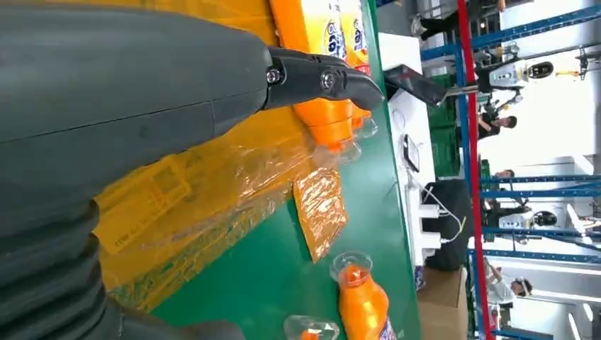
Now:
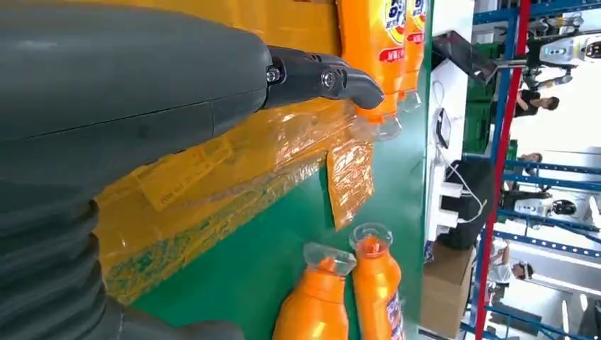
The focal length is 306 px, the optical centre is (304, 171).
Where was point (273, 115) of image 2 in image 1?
[231, 150]
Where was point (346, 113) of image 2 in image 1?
[307, 145]
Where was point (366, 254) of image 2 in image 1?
[348, 283]
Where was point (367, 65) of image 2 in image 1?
hidden
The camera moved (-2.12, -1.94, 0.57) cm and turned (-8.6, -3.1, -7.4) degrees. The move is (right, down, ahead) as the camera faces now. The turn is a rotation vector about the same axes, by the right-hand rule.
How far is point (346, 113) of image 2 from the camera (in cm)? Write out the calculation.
In image 1: (307, 145)
Lens distortion: small
With the camera's turn undone = (307, 145) rotated by (8.6, 3.1, 7.4) degrees = (330, 99)
Disparity in x = 330 - 346 = -16 px
Pixels from centre = 330 - 304 = 26 px
Depth = (focal length * move right - pixels from centre * move ahead) / disparity = (306 * (-2.12) - 26 * 0.57) / (-16) = (-648.72 - 14.82) / (-16) = -663.54 / (-16) = 41.5 cm
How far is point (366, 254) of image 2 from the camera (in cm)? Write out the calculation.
In image 1: (348, 283)
Lens distortion: small
With the camera's turn undone = (348, 283) rotated by (8.6, 3.1, 7.4) degrees = (351, 240)
Disparity in x = 351 - 366 = -15 px
Pixels from centre = 351 - 304 = 47 px
Depth = (focal length * move right - pixels from centre * move ahead) / disparity = (306 * (-2.12) - 47 * 0.57) / (-15) = (-648.72 - 26.79) / (-15) = -675.51 / (-15) = 45.0 cm
